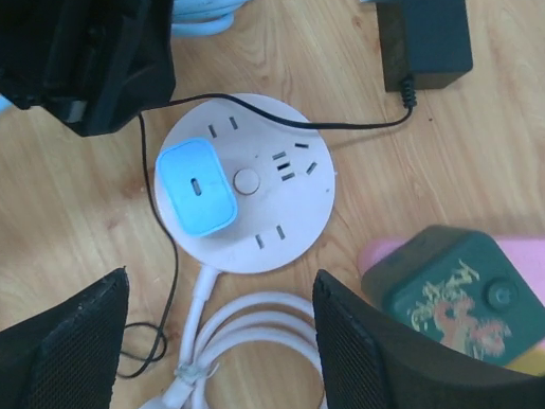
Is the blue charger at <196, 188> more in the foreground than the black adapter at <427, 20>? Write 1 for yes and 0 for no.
1
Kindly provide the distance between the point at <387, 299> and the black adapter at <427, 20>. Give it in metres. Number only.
0.175
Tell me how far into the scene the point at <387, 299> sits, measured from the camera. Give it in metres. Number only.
0.201
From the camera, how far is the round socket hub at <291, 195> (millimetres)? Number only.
254
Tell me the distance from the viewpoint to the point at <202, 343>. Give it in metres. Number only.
0.256
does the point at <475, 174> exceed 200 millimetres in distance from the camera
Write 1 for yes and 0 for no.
1
